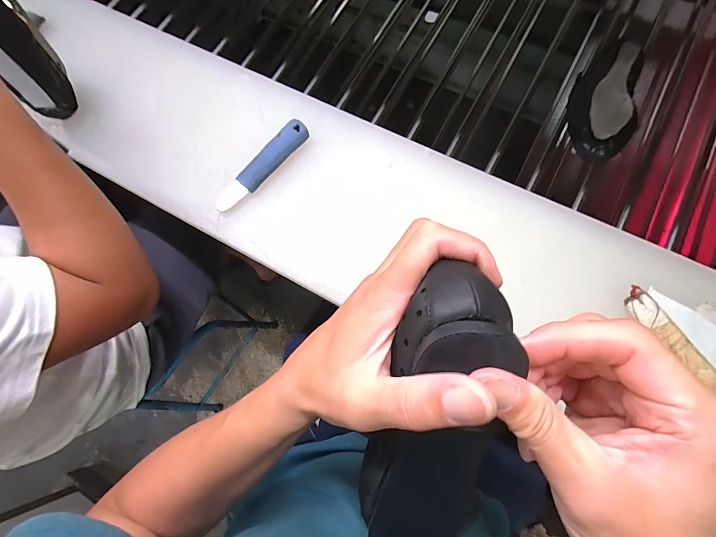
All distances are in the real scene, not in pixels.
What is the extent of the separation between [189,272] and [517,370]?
0.580 metres

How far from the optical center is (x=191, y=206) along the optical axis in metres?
0.441

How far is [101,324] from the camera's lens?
1.117 ft

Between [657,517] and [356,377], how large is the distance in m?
0.136

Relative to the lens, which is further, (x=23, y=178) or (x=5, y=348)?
(x=23, y=178)

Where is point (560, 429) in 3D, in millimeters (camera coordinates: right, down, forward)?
(90, 72, 150)

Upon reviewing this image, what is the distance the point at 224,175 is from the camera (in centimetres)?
45.0

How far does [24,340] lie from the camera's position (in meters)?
0.279

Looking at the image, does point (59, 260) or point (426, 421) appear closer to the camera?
point (426, 421)

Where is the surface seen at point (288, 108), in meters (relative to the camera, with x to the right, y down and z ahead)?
(-0.099, -0.226, 0.478)

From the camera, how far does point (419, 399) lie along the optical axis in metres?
0.143

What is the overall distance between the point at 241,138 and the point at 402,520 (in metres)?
0.462

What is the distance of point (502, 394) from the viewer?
0.151 metres

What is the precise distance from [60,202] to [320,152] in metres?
0.282

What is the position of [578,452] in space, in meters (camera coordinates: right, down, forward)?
(0.096, 0.080, 0.147)

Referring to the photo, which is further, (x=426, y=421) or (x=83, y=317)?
(x=83, y=317)

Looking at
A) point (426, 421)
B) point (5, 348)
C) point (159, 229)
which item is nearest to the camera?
point (426, 421)

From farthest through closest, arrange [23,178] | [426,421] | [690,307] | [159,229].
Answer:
[159,229]
[690,307]
[23,178]
[426,421]

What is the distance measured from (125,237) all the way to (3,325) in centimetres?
12.5

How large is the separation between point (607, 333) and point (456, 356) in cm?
6.6

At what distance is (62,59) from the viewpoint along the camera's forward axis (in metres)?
0.489

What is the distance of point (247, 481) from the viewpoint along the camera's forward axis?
0.888ft

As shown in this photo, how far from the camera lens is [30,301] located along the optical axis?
11.22 inches
